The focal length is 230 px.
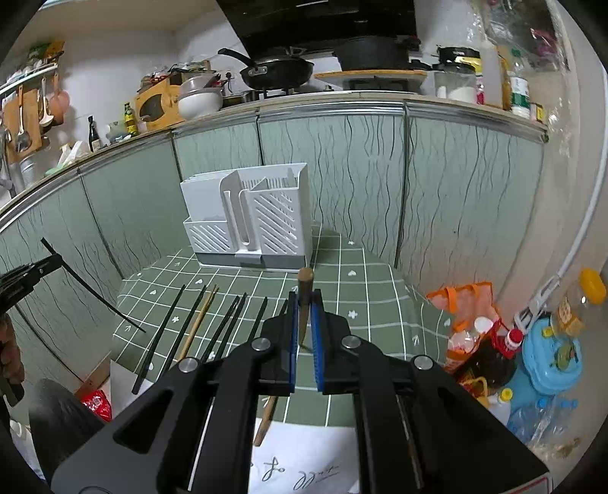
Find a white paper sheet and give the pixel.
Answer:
(304, 456)

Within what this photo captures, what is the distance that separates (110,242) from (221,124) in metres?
0.593

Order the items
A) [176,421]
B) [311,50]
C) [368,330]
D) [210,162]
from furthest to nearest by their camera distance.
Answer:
[311,50]
[210,162]
[368,330]
[176,421]

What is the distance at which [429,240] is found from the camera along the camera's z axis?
62.9 cm

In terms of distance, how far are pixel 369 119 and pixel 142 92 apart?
135.2cm

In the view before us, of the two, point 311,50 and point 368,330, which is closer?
point 368,330

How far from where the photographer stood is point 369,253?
463 mm

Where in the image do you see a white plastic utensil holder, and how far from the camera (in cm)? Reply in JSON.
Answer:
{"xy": [251, 224], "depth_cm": 39.9}

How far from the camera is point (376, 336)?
298 millimetres

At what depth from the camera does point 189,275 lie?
1.482 feet

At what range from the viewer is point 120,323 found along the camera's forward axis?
329 millimetres

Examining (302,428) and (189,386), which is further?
(302,428)

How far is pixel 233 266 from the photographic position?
0.454 meters

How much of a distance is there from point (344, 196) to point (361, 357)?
65.1 centimetres

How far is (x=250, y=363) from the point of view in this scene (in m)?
0.069

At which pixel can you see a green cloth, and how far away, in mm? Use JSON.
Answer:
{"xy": [353, 300], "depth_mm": 361}

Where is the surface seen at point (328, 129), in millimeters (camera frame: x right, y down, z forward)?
(74, -318, 599)

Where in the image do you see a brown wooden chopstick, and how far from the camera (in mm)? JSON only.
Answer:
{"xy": [304, 300], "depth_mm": 118}

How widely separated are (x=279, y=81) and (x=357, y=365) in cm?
100.4

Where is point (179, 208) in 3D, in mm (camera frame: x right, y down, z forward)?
(-554, -159, 956)

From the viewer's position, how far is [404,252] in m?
0.686
